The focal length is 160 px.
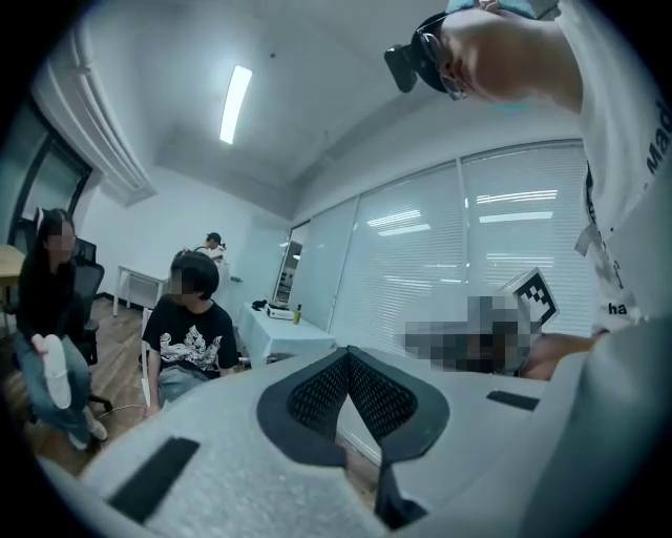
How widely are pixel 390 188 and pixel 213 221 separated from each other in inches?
110.18

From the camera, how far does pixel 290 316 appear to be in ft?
5.073

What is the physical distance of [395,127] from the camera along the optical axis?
1.532 m

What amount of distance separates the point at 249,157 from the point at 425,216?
11.101 feet

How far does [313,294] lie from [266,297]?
5.023 ft

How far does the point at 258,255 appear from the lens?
109.15 inches

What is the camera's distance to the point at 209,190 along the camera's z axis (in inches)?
86.17

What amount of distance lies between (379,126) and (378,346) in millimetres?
2623

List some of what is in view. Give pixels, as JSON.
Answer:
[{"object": "slipper", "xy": [55, 371]}]

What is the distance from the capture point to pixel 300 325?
1471 millimetres

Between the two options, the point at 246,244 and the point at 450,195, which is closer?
the point at 450,195

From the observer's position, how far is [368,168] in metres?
1.704

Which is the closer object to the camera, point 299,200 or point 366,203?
point 366,203

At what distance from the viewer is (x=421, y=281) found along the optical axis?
37.08 inches

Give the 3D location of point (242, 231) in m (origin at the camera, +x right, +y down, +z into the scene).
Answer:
(-1.764, -0.697, 2.586)

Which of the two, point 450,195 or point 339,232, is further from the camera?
point 339,232

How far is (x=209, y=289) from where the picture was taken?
1.956 ft

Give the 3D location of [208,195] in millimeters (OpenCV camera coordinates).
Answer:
(-2301, -1305, 2186)
